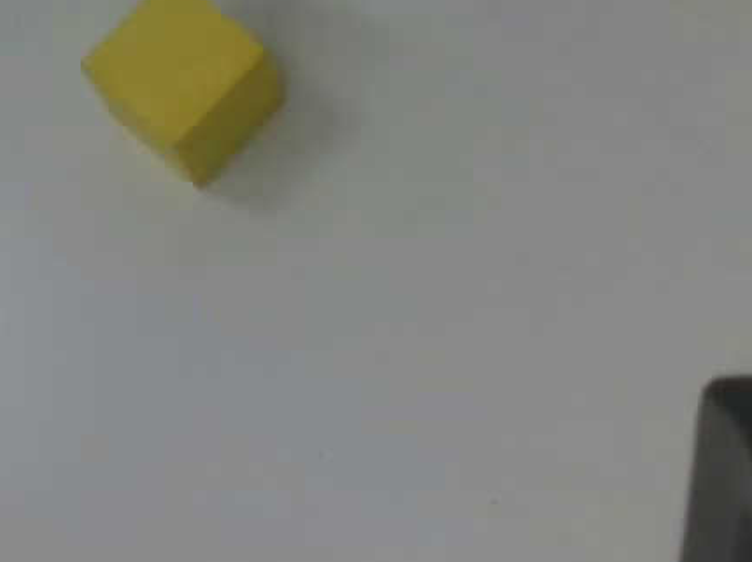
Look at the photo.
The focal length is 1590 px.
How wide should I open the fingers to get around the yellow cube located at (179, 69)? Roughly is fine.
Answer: 44 millimetres.
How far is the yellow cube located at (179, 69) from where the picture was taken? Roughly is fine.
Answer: 401 millimetres.
